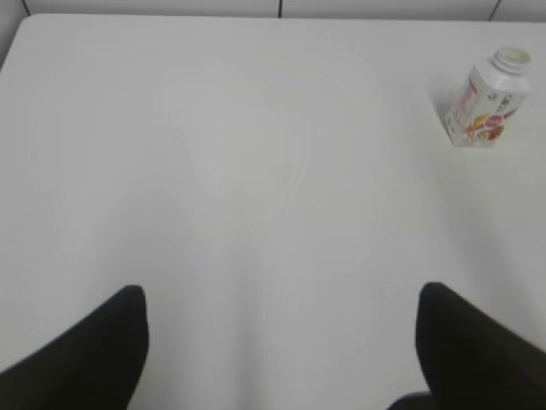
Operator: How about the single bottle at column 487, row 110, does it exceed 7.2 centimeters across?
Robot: No.
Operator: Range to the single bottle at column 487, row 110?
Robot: It's roughly 40.9 centimeters from the lens.
